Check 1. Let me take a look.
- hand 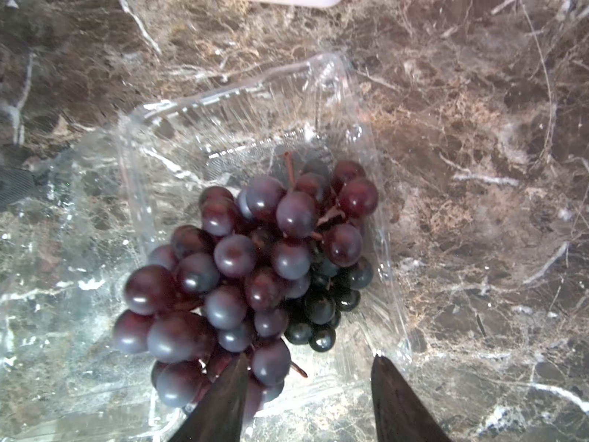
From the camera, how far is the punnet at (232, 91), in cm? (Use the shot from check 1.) It's about 20.1 cm away.
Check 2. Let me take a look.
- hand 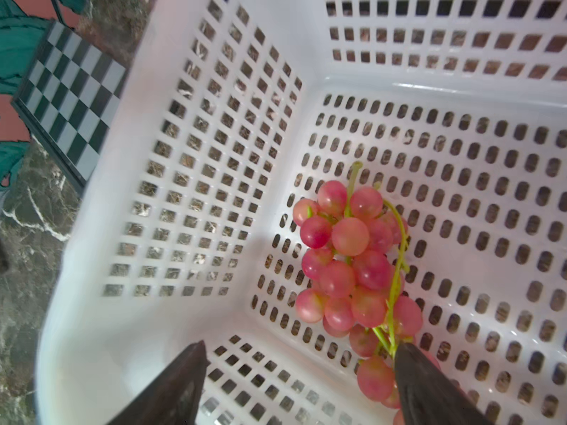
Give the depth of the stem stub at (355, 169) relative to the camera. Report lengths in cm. I'd estimate 16.2 cm.
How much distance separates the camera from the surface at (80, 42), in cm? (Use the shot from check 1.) Depth: 21.2 cm.
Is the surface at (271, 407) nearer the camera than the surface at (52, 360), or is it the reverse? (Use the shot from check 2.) That's the surface at (52, 360).
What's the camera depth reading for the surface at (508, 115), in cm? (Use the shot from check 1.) The depth is 18.2 cm.
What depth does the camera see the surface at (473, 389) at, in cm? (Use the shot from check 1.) It's roughly 17.8 cm from the lens.
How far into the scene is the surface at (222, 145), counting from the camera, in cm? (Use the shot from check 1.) That's 20.1 cm.
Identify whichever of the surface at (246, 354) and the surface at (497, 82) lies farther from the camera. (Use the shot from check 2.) The surface at (246, 354).
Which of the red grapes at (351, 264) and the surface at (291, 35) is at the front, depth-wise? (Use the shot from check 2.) the red grapes at (351, 264)
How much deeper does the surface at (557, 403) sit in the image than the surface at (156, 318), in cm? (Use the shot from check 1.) My estimate is 4.8 cm.
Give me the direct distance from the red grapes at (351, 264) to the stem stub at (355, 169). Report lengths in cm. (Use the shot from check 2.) Close to 6.7 cm.
